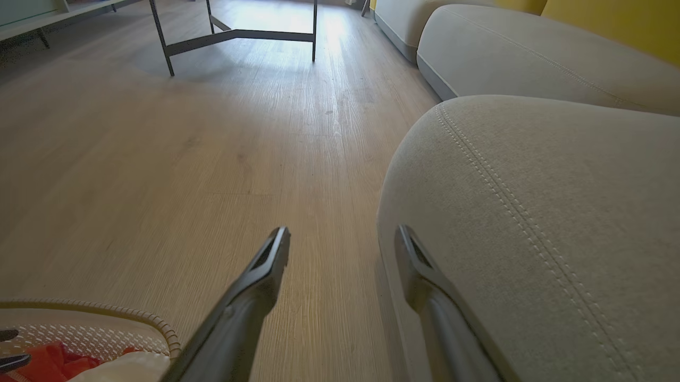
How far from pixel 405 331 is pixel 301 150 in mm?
604

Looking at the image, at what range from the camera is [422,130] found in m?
0.33

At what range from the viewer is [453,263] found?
23.4 cm

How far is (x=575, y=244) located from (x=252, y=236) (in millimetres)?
521

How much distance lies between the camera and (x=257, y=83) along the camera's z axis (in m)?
1.16

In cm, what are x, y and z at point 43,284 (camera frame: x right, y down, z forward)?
(-53.5, 16.8, 44.2)

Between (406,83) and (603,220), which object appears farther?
(406,83)

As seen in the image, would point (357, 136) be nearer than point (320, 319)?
No

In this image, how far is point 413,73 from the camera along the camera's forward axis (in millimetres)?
1437

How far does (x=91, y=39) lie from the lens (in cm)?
147.3

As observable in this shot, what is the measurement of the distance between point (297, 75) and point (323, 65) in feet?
0.70

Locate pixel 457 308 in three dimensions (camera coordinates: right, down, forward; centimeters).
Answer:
(3.1, 3.1, 7.0)

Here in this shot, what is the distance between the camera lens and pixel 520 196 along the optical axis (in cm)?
20.2

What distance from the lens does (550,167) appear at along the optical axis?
0.705 feet

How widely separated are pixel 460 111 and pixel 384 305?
350mm

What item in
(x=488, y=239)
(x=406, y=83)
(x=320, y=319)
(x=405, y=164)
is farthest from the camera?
(x=406, y=83)

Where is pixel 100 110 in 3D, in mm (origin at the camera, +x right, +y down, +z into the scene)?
(-840, -283, 887)

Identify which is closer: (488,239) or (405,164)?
(488,239)

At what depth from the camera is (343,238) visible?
22.71 inches

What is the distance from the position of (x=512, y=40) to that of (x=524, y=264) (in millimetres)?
807

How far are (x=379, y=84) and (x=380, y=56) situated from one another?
0.47 m

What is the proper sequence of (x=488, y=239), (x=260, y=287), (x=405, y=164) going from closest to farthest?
1. (x=260, y=287)
2. (x=488, y=239)
3. (x=405, y=164)

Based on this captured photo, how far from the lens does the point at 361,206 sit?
0.65 m
